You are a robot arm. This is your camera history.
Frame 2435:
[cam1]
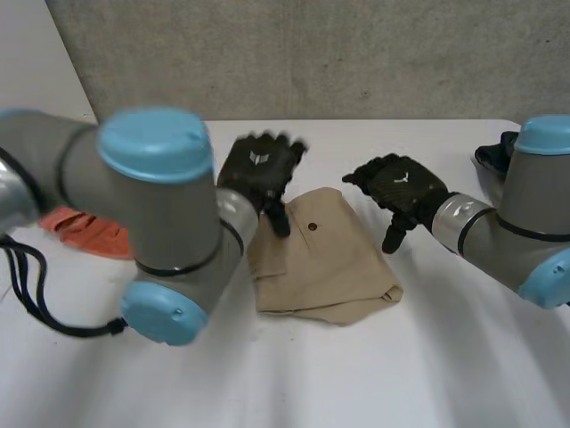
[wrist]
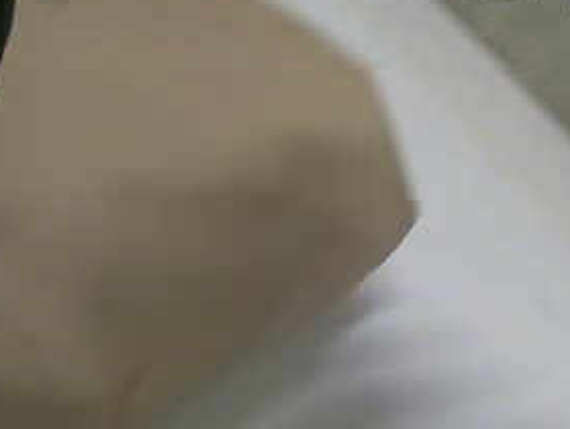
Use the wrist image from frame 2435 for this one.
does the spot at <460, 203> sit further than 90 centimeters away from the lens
No.
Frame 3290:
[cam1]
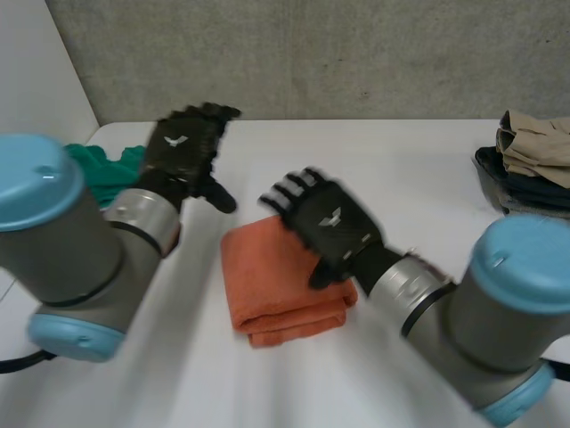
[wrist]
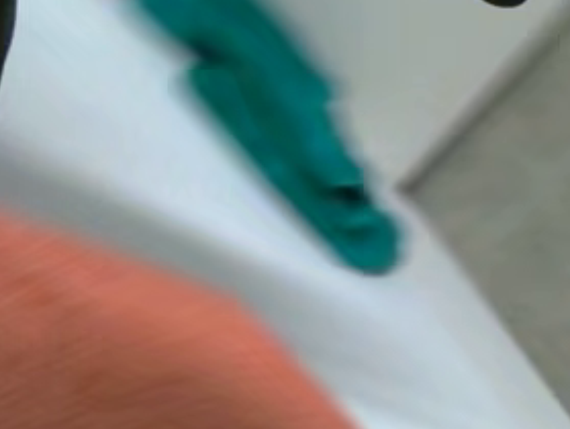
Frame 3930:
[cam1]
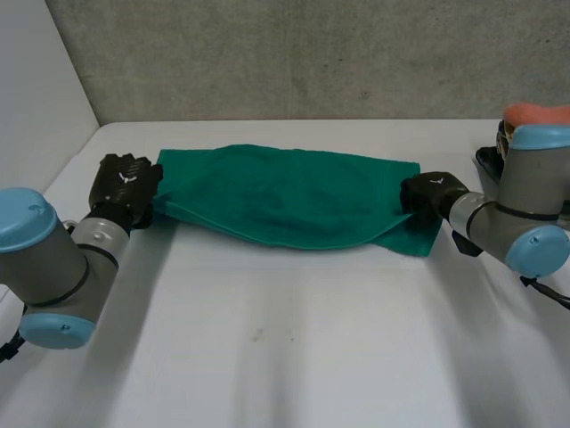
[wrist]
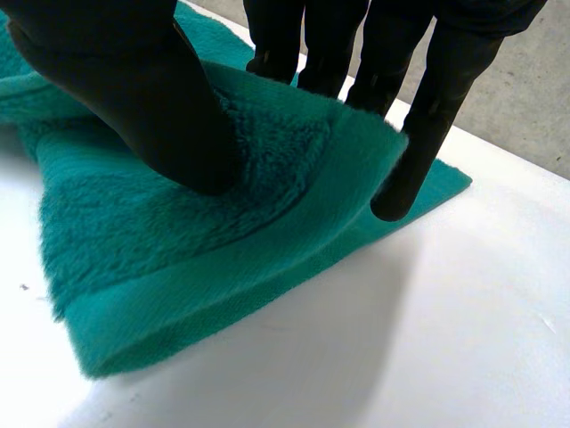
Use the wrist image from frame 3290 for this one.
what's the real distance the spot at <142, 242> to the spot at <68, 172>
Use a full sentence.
The spot at <142, 242> and the spot at <68, 172> sit about 5.0 centimeters from each other.
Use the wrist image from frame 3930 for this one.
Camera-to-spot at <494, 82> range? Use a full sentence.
From the lens, the spot at <494, 82> is about 45.3 centimeters away.
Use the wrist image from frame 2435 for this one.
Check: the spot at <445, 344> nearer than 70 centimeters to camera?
Yes.
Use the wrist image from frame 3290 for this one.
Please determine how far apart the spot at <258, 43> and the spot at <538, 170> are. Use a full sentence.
The 3D distance between the spot at <258, 43> and the spot at <538, 170> comes to 35.3 centimeters.
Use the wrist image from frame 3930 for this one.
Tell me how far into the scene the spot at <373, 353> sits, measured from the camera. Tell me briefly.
The spot at <373, 353> is at a depth of 12.7 centimeters.
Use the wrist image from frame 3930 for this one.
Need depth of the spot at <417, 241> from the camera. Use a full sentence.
Judging by eye, the spot at <417, 241> is 19.8 centimeters from the camera.
